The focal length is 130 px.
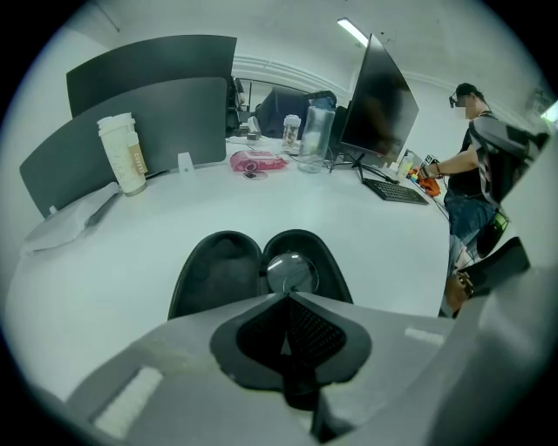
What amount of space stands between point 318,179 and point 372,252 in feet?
0.868

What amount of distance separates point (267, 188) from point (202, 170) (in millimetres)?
218

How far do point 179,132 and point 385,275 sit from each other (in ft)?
1.772

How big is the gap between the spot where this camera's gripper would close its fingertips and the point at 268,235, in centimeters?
9.9

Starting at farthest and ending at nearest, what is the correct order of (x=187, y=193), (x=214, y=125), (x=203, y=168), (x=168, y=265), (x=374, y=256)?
(x=203, y=168)
(x=214, y=125)
(x=187, y=193)
(x=374, y=256)
(x=168, y=265)

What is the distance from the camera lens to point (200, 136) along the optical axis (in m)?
0.280

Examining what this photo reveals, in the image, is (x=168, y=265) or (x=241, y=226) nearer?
(x=168, y=265)

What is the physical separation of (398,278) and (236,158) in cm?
46.7

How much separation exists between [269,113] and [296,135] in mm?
410

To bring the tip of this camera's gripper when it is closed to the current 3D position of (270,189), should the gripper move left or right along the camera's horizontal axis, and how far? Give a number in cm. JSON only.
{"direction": "left", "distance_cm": 3.7}

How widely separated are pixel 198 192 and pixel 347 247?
31.4 centimetres

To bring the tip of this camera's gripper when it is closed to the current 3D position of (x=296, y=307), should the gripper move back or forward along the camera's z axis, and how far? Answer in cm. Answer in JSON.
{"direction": "back", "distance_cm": 1.8}

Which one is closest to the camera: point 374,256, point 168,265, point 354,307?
point 354,307

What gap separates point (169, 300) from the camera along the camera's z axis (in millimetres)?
106

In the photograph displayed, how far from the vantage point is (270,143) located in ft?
2.302

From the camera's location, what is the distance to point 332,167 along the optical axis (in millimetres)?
472

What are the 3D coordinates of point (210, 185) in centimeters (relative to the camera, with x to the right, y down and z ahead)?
(-16.9, -9.5, 27.7)

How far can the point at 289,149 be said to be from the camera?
0.626 metres

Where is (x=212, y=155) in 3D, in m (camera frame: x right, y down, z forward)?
(-0.208, -0.210, 0.332)

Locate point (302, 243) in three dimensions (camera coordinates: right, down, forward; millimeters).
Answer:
(22, 20, 153)

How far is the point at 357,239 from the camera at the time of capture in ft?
0.707

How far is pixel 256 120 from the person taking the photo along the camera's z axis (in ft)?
2.675

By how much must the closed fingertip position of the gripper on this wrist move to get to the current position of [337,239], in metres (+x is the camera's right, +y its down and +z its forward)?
(0.082, -0.031, 0.098)

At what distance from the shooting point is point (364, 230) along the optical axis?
0.236m

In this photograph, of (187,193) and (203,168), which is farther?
(203,168)

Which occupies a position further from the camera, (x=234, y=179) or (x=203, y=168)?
(x=203, y=168)

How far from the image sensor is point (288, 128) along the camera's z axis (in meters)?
0.610
